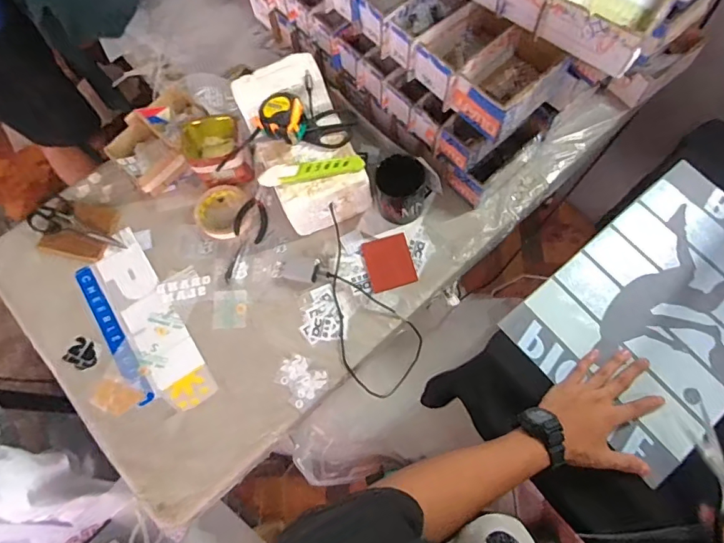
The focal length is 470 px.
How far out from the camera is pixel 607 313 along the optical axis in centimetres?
60.9

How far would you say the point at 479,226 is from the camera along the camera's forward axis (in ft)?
2.61

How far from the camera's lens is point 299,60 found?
0.76m

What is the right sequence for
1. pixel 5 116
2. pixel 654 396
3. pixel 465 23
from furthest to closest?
pixel 5 116, pixel 465 23, pixel 654 396

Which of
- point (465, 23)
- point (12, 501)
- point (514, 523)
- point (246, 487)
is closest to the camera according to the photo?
point (514, 523)

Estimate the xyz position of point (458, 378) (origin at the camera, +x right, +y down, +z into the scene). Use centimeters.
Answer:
(13.0, 14.3, 62.3)

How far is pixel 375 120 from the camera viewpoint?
861 millimetres

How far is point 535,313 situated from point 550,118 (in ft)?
1.24

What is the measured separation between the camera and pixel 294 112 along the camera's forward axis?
2.383 ft

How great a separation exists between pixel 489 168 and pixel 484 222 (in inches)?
4.01

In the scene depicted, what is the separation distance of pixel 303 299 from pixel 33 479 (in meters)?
0.54

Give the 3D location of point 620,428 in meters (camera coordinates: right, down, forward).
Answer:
(0.321, 0.195, 0.559)

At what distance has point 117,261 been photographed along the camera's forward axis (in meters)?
0.85

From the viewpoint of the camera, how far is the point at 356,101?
879mm

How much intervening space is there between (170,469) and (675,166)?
870mm

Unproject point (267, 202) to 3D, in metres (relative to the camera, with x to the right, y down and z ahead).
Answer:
(-0.166, -0.123, 0.856)

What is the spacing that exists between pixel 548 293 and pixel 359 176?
32.9 centimetres

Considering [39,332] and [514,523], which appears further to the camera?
[39,332]

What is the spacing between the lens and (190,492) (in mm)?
706

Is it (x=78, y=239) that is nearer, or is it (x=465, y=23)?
(x=465, y=23)

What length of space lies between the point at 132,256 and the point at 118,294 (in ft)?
0.23

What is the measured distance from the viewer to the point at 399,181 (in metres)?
0.74

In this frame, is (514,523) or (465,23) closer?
(514,523)
